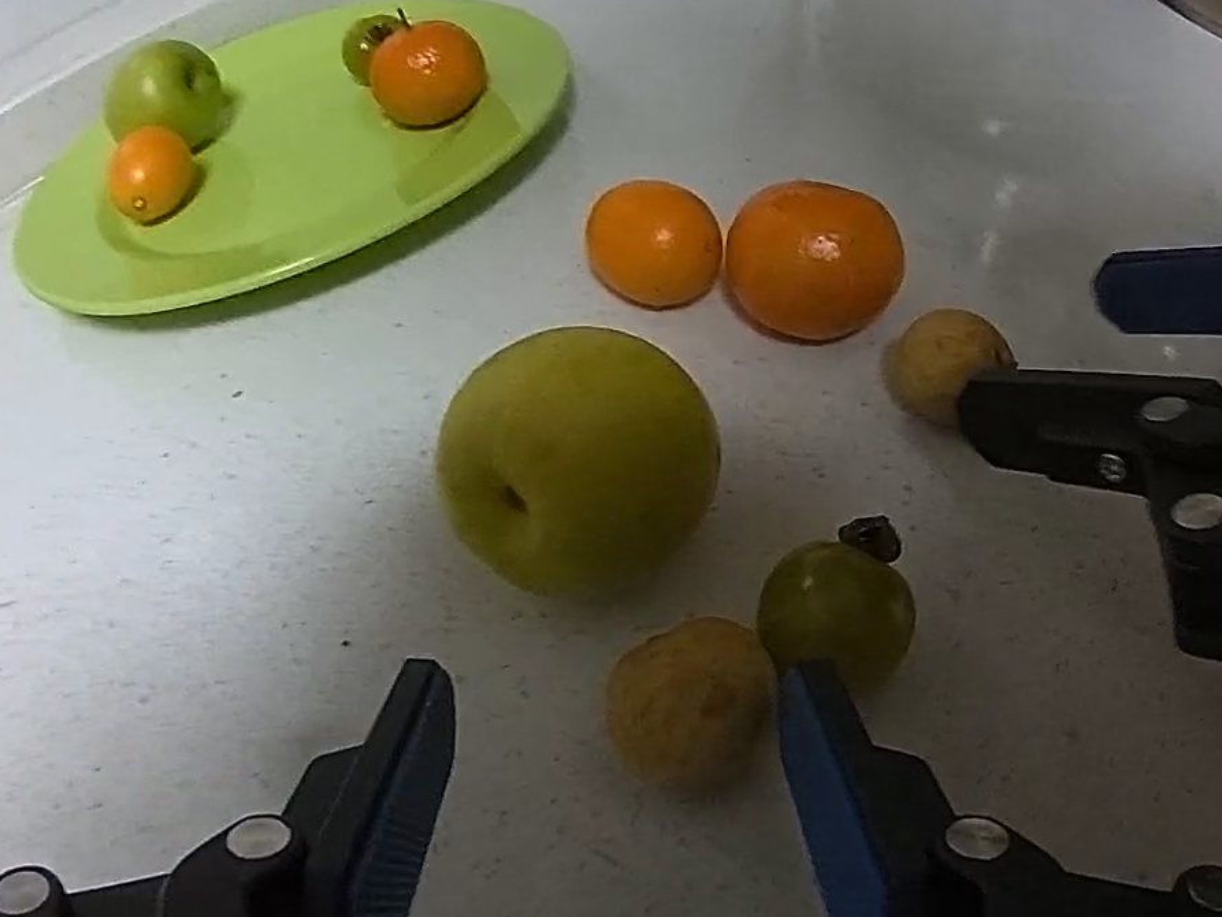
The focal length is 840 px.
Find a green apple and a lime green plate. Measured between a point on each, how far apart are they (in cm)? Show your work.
Green apple: pixel (575, 453), depth ≈ 13.4 cm
Lime green plate: pixel (309, 175), depth ≈ 27.3 cm
Gap in the image plane ≈ 14.4 cm
Depth gap = 27.3 − 13.4 = 13.9 cm
Distance = √(gap in the image plane² + depth gap²) = √(14.4² + 13.9²) = 20.0 cm
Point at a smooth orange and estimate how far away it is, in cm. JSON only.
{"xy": [812, 255], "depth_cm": 18.2}
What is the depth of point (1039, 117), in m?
0.279
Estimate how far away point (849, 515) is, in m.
0.172
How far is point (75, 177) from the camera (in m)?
0.278
